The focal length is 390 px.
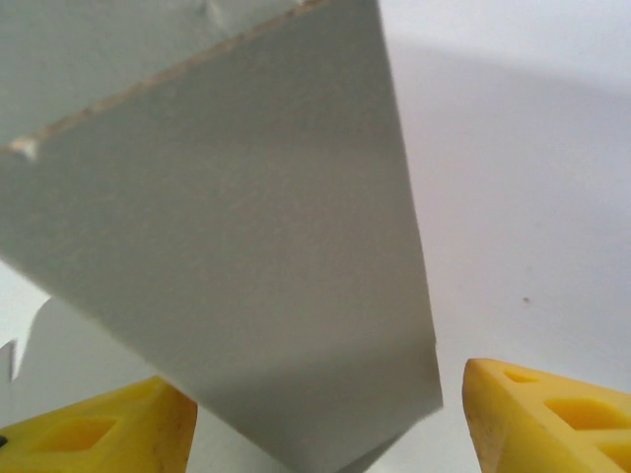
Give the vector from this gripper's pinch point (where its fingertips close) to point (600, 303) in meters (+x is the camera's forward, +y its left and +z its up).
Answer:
(0.120, -0.158, -0.002)

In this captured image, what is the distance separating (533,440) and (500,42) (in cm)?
33.7

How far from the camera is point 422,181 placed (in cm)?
28.6

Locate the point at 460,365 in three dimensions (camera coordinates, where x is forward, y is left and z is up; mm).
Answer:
(226, -85, -76)

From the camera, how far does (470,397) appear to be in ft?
0.295

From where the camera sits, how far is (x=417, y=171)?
11.46 inches

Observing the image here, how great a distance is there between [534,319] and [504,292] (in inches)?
0.88

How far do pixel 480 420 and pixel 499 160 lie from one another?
23.0 centimetres

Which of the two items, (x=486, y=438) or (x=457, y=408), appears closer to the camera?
(x=486, y=438)

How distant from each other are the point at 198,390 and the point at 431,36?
1.198 feet

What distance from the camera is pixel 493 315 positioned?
23.1 cm

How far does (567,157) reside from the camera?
0.839 ft

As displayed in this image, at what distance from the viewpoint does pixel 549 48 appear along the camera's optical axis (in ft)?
0.969

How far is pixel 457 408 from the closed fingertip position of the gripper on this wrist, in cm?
15.9

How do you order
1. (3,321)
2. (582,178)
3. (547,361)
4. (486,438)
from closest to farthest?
(486,438)
(547,361)
(582,178)
(3,321)

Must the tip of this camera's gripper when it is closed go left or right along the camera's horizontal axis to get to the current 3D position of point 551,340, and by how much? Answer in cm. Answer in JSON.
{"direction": "right", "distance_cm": 13.1}

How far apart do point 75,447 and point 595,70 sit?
0.357 metres

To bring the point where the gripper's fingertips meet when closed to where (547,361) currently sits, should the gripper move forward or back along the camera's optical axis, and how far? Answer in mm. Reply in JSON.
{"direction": "forward", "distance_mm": 118}

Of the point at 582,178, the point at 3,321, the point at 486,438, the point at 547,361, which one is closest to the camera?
the point at 486,438

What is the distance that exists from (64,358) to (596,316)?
394 mm

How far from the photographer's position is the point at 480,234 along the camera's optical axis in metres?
0.255

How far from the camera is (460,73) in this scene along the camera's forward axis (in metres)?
0.316

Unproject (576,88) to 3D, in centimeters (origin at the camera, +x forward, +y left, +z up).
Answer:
(27.4, -18.6, 10.6)

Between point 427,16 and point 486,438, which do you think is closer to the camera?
point 486,438

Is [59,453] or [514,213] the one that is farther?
[514,213]

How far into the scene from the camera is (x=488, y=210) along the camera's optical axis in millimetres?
260

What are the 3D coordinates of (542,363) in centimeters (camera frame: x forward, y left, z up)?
(21.2, -12.5, -7.1)
